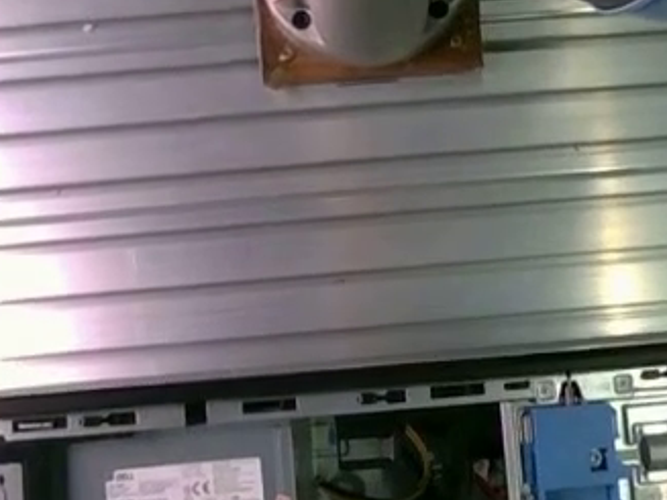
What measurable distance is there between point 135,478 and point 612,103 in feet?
1.37

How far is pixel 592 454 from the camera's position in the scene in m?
0.38

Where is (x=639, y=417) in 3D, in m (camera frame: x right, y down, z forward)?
(0.152, 0.083, 0.386)

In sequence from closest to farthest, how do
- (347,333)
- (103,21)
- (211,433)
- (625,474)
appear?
(625,474) < (211,433) < (347,333) < (103,21)

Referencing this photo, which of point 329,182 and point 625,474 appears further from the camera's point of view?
point 329,182

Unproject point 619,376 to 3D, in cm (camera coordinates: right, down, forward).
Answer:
(14.0, 6.2, 38.5)

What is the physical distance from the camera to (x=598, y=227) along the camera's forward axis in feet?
1.87

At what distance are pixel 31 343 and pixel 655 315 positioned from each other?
44.1cm

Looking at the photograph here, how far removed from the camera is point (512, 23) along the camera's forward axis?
600mm

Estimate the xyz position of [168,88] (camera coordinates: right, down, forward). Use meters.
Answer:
(-0.118, -0.115, 0.606)

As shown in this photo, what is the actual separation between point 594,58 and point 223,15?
0.893 ft

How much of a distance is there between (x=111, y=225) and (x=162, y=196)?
4.1 centimetres

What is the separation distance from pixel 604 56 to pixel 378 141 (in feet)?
0.58

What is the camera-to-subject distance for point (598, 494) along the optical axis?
1.240ft

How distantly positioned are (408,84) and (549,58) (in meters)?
0.10

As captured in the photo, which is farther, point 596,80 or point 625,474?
point 596,80

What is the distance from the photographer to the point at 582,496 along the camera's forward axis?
37.9 cm

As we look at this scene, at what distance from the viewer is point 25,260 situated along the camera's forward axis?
590mm

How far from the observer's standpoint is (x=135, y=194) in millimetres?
593

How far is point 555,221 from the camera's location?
0.57 meters

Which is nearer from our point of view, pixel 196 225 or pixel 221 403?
pixel 221 403

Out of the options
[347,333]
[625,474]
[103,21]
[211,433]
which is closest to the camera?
[625,474]

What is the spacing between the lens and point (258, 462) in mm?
397
